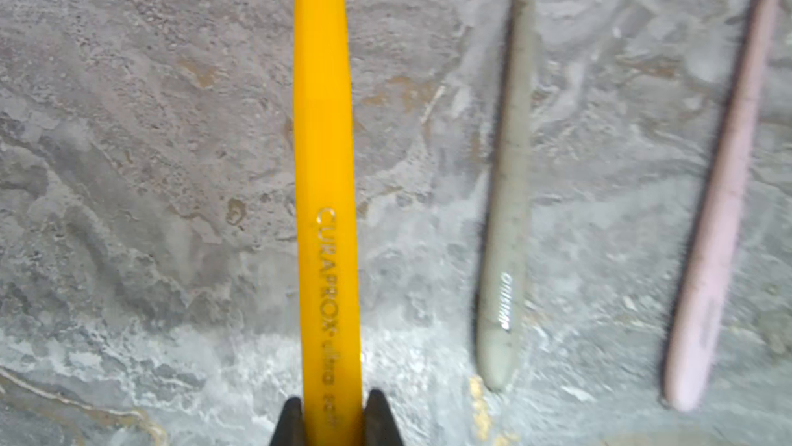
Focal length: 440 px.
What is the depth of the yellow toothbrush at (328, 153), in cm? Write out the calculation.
True span ≈ 1.0 cm
Endpoints: (295, 155), (352, 153)
Span in pixels = √((352 − 295)² + (155 − 153)²) = 57 px
Distance = focal length × true span / span in pixels = 440 × 1.0 / 57 = 7.7 cm
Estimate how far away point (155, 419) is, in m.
0.15
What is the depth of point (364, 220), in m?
0.16
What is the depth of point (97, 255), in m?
0.15
